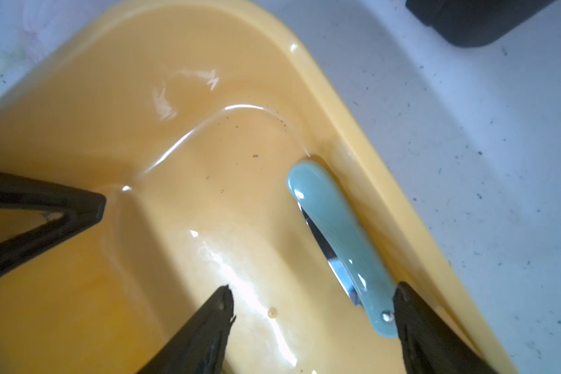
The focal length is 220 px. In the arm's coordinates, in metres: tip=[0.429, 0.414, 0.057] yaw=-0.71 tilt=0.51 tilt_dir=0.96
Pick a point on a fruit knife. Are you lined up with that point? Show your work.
Fruit knife: at (335, 238)
Spot straight below the gripper: (314, 271)
Error right in the image ≈ 0.011 m
Error up in the image ≈ 0.019 m
Image right, in the arm's axes = (cos(yaw), sin(yaw)) = (cos(-0.71), sin(-0.71)) = (0.758, -0.652)
Image up, in the arm's axes = (-sin(yaw), cos(yaw)) = (0.652, 0.758)
Move = error right × image right + error up × image up = 0.011 × (0.758, -0.652) + 0.019 × (0.652, 0.758) = (0.021, 0.007) m
Goal = tip + move = (0.429, 0.414) + (0.021, 0.007) = (0.450, 0.421) m
Distance to move = √(0.021² + 0.007²) = 0.022 m
Lined up (within 0.02 m)? 0.022 ≥ 0.02, so no
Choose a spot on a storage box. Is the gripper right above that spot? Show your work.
Storage box: at (98, 63)
Spot straight below the gripper: (314, 271)
Error right in the image ≈ -0.071 m
Error up in the image ≈ 0.083 m
Image right, in the arm's axes = (cos(yaw), sin(yaw)) = (cos(-0.71), sin(-0.71)) = (0.758, -0.652)
Image up, in the arm's axes = (-sin(yaw), cos(yaw)) = (0.652, 0.758)
Move = error right × image right + error up × image up = -0.071 × (0.758, -0.652) + 0.083 × (0.652, 0.758) = (0.000, 0.109) m
Goal = tip + move = (0.429, 0.414) + (0.000, 0.109) = (0.429, 0.523) m
Distance to move = √(0.000² + 0.109²) = 0.109 m
Lined up (within 0.02 m)? 0.109 ≥ 0.02, so no
